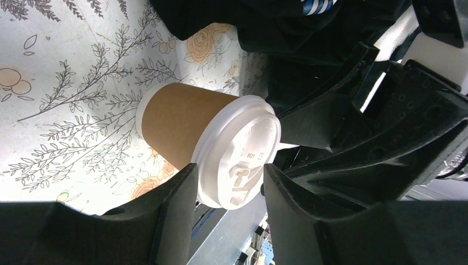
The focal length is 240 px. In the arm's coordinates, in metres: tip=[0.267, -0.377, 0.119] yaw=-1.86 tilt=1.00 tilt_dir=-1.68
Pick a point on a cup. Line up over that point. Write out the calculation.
Cup: pixel (208, 128)
Where the gripper would land: (218, 158)
Offset right in the picture ≈ 0.006 m, ignoring height (the point only appears left of the landing spot because of the viewpoint)
Offset up in the picture ≈ 0.016 m
Picture right, in the arm's axes = (cos(yaw), sin(yaw)) = (cos(-1.86), sin(-1.86)) = (-0.285, -0.958)
Picture up, in the arm's axes = (-sin(yaw), cos(yaw)) = (0.958, -0.285)
Move = offset right × picture right + offset up × picture up = 0.006 × (-0.285, -0.958) + 0.016 × (0.958, -0.285) = (0.014, -0.010) m
Goal = tip + move = (0.267, -0.377) + (0.014, -0.010) = (0.281, -0.387) m
Distance to move = √(0.014² + (-0.010)²) = 0.017 m
Already lined up (within 0.02 m)? 0.017 < 0.02, so yes
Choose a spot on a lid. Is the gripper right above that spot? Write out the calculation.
Lid: pixel (238, 143)
Where the gripper would land: (218, 158)
Offset right in the picture ≈ 0.015 m
Offset up in the picture ≈ 0.003 m
Picture right, in the arm's axes = (cos(yaw), sin(yaw)) = (cos(-1.86), sin(-1.86)) = (-0.285, -0.958)
Picture up, in the arm's axes = (-sin(yaw), cos(yaw)) = (0.958, -0.285)
Move = offset right × picture right + offset up × picture up = 0.015 × (-0.285, -0.958) + 0.003 × (0.958, -0.285) = (-0.001, -0.015) m
Goal = tip + move = (0.267, -0.377) + (-0.001, -0.015) = (0.266, -0.392) m
Distance to move = √((-0.001)² + (-0.015)²) = 0.015 m
Lined up (within 0.02 m)? 0.015 < 0.02, so yes
